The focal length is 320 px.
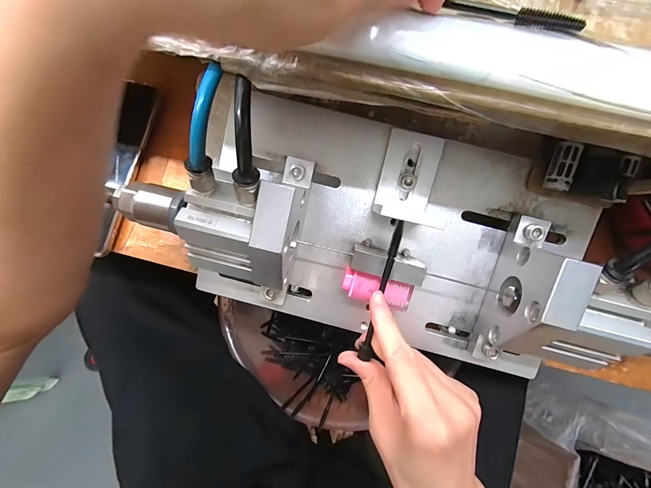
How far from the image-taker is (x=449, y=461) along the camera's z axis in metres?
0.169

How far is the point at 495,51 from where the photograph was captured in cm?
13.7

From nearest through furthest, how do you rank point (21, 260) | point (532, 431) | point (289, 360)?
point (21, 260), point (289, 360), point (532, 431)

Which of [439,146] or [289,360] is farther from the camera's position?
[289,360]

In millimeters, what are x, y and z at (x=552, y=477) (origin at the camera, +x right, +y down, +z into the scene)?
(366, 378, 512)

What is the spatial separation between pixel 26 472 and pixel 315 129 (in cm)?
105.5

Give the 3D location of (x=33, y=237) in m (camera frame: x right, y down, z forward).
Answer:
(-0.120, -0.003, 0.130)

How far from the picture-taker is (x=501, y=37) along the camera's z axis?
0.137 m

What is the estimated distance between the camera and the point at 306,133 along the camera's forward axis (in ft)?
0.765

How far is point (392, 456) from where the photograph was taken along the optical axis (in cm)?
18.9

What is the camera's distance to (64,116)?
0.306 ft

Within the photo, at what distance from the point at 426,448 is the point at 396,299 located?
8.9 cm

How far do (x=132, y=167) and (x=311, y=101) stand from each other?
17.6 cm

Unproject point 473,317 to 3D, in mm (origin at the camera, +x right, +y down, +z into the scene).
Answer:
(113, 56, 242)

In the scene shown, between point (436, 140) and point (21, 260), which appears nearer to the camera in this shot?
point (21, 260)

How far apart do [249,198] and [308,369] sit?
36.3 centimetres

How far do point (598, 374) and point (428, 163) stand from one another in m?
0.222

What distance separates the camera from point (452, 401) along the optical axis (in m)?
0.177

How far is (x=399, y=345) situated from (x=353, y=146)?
0.458 ft

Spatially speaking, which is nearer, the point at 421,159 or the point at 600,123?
the point at 600,123

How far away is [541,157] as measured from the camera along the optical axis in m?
0.215

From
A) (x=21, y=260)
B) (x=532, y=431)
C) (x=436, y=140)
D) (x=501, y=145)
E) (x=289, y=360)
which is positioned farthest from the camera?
(x=532, y=431)

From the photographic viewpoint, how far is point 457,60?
13.8 cm
